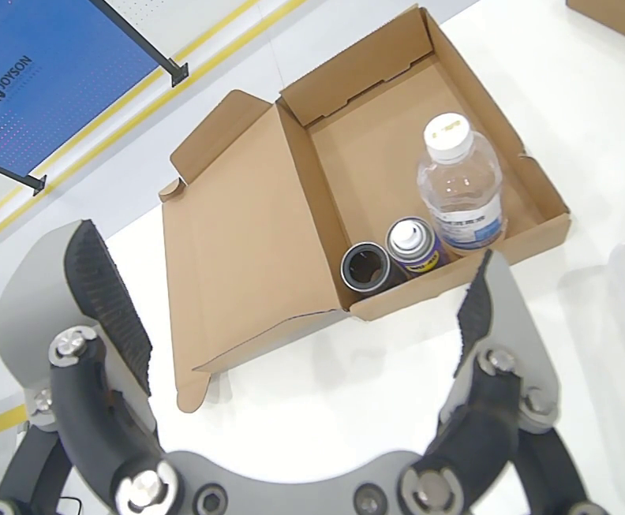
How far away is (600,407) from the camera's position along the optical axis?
31.8 cm

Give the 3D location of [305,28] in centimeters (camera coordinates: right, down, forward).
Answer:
(-3.4, -119.0, 188.9)

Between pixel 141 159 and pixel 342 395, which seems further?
pixel 141 159

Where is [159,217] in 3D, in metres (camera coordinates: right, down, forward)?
(-0.268, -0.070, 0.652)

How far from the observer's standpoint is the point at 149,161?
2.173 m

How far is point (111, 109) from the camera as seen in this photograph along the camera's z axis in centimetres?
247.0

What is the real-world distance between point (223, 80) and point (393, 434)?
2.151m

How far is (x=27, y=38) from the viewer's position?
75.55 inches

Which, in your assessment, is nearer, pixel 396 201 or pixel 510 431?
pixel 510 431

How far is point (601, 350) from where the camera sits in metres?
0.328

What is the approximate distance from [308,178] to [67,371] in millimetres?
413

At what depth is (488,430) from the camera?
7.4 cm

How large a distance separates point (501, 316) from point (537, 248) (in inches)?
12.00

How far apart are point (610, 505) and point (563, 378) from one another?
3.98 inches

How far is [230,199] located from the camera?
523 millimetres

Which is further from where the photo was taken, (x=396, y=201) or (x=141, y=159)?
(x=141, y=159)

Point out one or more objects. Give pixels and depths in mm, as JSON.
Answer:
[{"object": "small box", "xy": [379, 133], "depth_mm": 492}, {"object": "spray can", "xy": [413, 244], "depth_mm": 324}, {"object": "black can", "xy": [363, 270], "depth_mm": 382}, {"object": "bottle", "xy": [461, 187], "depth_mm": 276}]

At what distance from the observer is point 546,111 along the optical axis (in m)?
0.406
